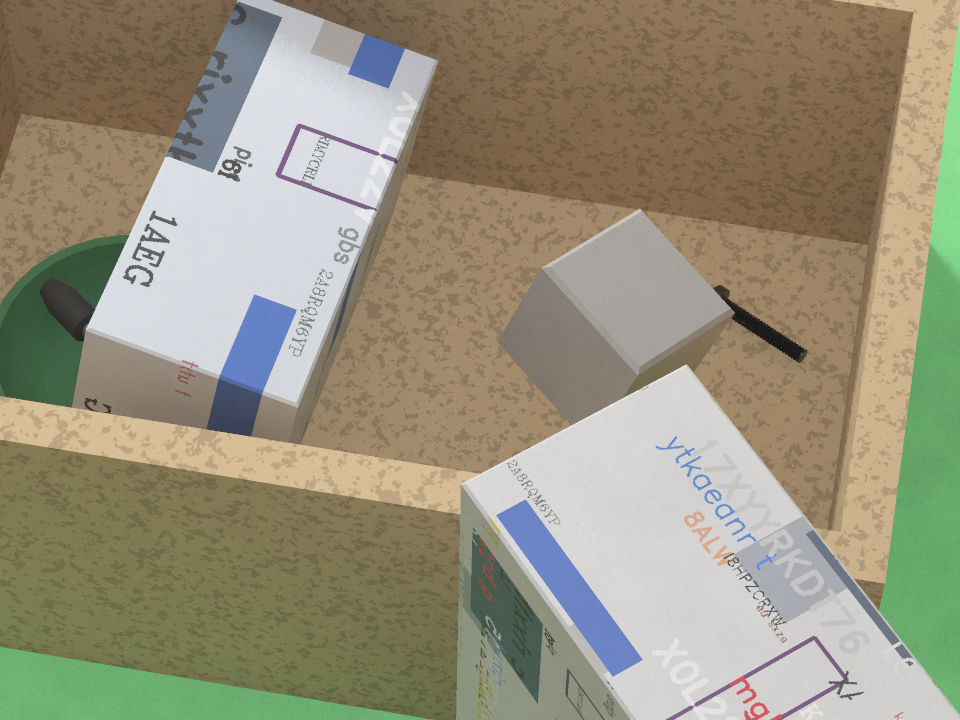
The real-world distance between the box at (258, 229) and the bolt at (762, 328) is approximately 0.180 m.
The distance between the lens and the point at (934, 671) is 0.993 m.
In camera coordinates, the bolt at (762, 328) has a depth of 1.045 m.
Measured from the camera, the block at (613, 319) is 0.926 m away.
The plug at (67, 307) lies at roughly 1.025 m from the camera.
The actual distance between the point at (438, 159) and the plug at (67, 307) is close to 0.130 m.
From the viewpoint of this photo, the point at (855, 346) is 1.029 m away.
